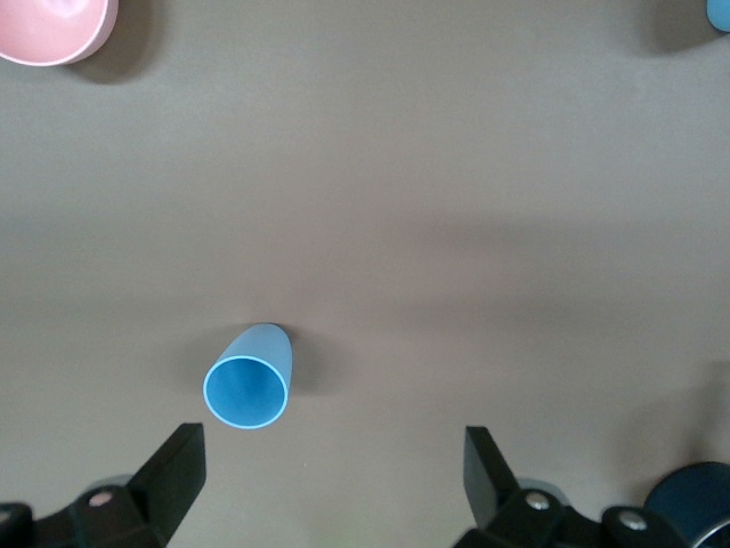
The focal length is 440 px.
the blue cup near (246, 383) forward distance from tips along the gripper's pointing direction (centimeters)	30.6
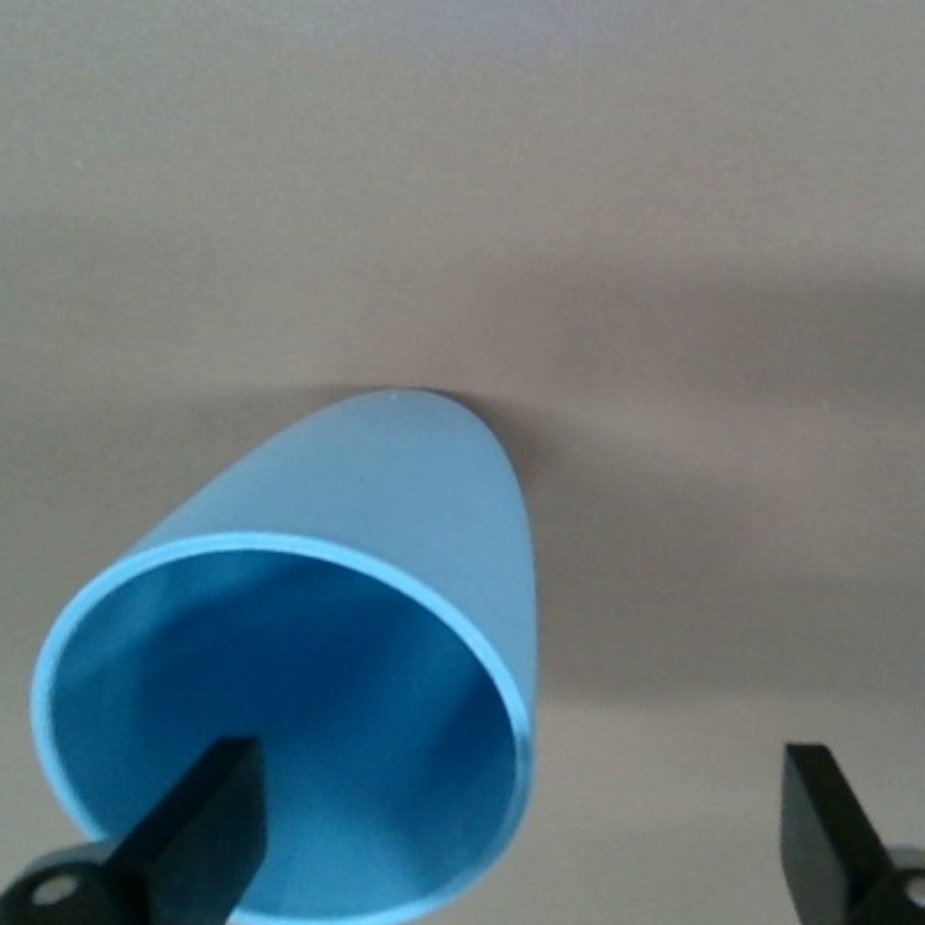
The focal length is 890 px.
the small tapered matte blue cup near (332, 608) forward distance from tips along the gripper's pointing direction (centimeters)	5.7
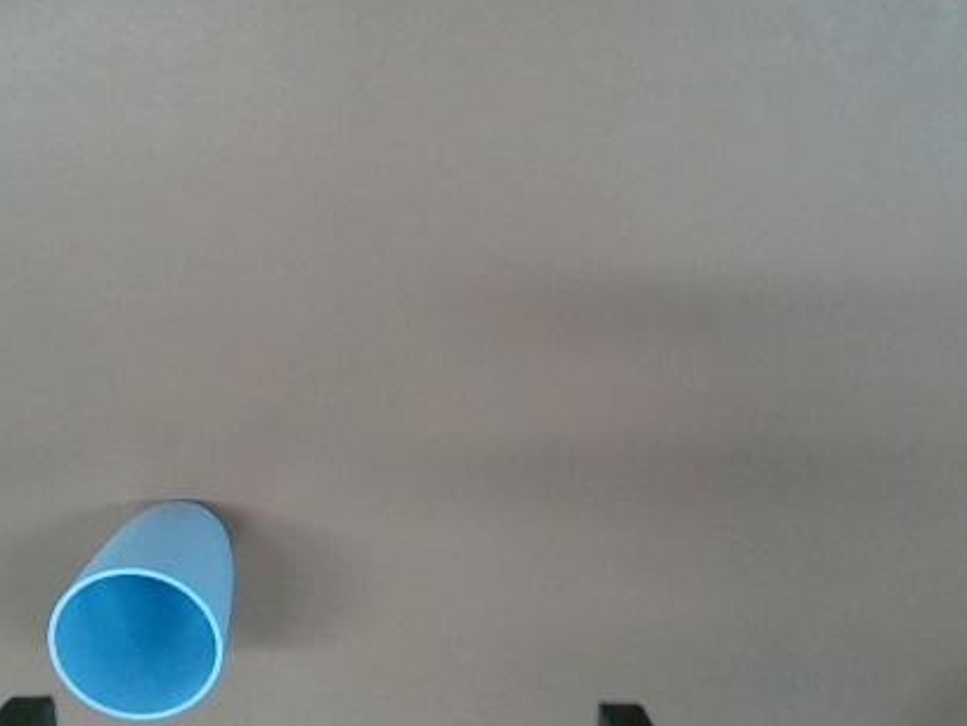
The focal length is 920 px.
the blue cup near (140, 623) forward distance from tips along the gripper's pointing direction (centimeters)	30.8
